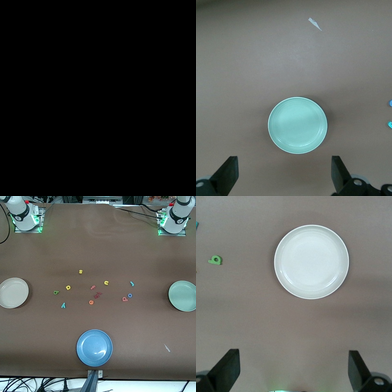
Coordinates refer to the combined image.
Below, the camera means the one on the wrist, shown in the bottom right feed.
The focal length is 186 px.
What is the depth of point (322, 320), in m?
0.56
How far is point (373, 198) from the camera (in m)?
0.47
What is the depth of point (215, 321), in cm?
55.9
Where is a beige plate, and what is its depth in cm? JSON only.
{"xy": [311, 261], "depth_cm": 50.8}
